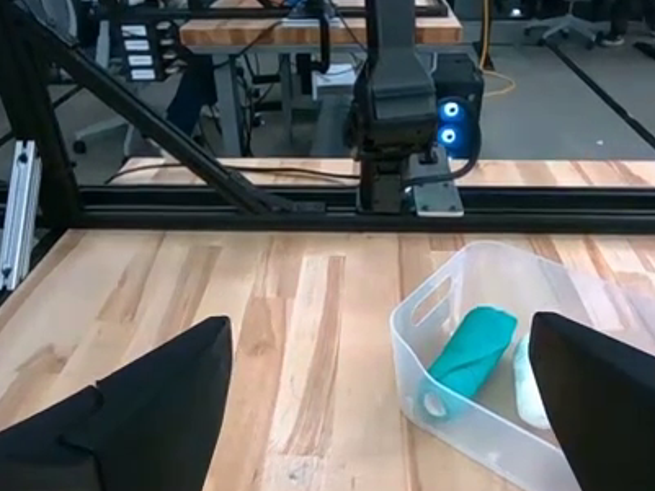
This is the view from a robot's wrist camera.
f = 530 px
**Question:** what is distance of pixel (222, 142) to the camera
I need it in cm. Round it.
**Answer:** 168 cm, roughly.

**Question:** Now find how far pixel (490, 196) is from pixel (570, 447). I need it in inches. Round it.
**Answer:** About 21 in.

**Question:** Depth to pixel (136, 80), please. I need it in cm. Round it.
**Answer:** Looks like 164 cm.

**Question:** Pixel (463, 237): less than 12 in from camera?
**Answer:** no

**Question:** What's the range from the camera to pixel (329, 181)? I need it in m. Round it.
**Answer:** The depth is 0.67 m.

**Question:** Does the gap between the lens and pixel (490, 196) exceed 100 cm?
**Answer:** no

